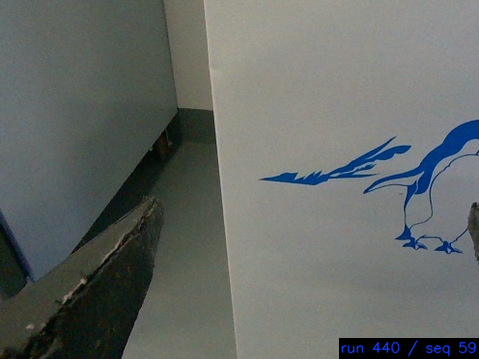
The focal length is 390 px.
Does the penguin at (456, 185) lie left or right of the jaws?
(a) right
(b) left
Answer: (a) right
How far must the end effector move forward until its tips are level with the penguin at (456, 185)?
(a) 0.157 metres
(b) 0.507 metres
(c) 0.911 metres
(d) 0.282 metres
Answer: (a) 0.157 metres
